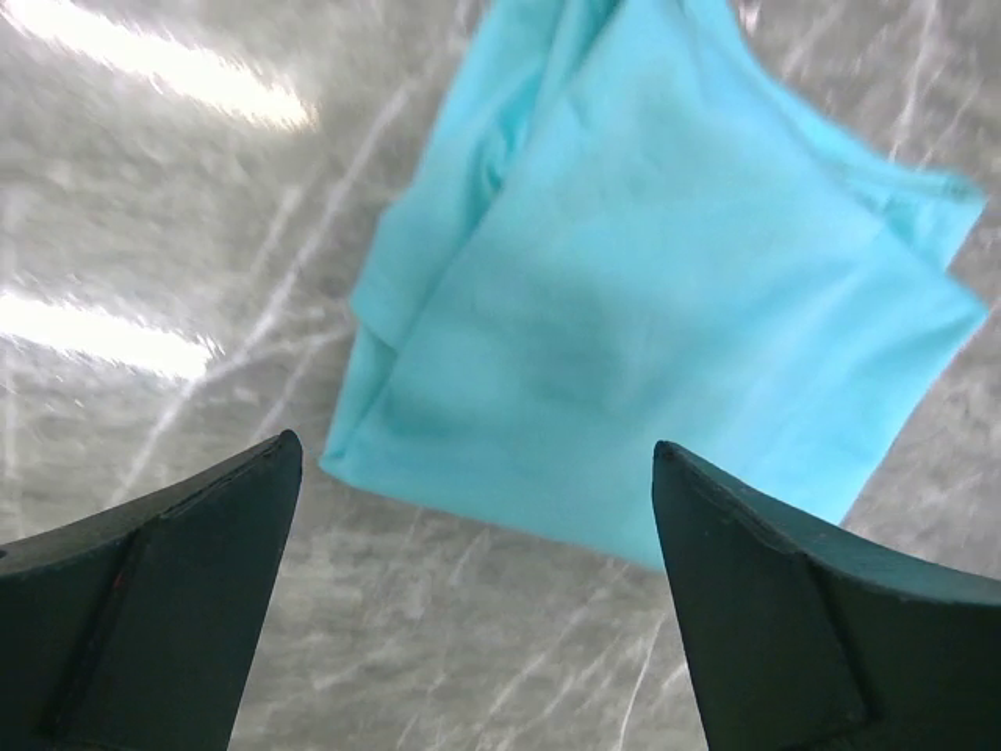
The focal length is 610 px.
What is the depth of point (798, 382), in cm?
26.5
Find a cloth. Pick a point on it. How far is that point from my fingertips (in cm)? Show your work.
Where the fingertips would meet: at (473, 452), depth ≈ 14.9 cm
Cloth: at (634, 251), depth ≈ 22.6 cm
Ahead = object depth - fingertip depth = 22.6 - 14.9 = 7.7 cm
Right of the fingertips ≈ 5.6 cm
Down from the fingertips ≈ -6.5 cm
Total distance = √(ahead² + right² + down²) = √(7.7² + 5.6² + (-6.5)²) = 11.5 cm
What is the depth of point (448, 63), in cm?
21.1
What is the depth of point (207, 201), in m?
0.203
